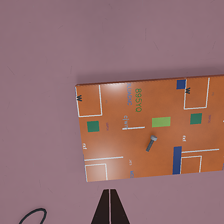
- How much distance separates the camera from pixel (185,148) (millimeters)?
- 270 mm
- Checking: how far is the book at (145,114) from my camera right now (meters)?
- 0.250 m
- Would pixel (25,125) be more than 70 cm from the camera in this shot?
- No
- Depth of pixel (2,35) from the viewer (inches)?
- 9.1 in
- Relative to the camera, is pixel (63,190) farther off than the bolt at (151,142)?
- Yes
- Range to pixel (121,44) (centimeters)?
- 24.1 cm
